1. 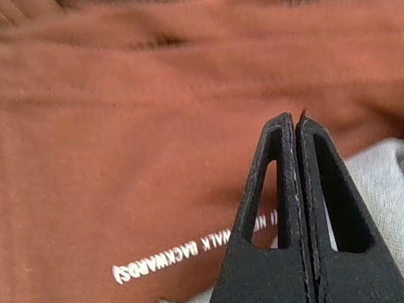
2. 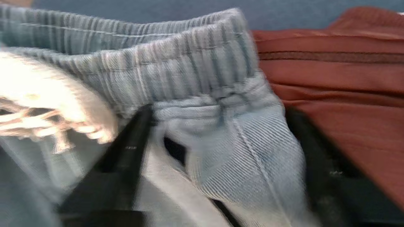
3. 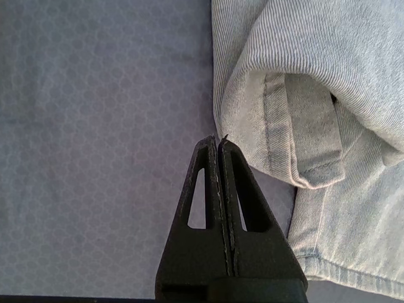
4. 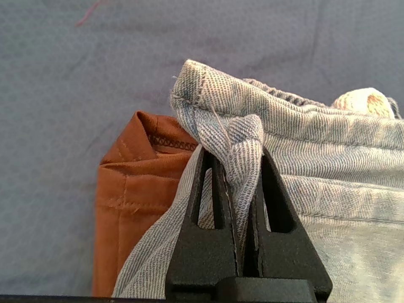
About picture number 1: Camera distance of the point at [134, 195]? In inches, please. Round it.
6 inches.
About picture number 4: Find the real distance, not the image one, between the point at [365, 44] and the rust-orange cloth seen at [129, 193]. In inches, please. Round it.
10 inches.
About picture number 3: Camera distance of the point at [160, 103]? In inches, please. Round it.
7 inches.
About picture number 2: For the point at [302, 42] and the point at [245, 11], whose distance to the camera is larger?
The point at [245, 11].
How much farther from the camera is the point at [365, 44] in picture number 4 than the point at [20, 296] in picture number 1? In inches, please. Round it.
4 inches.
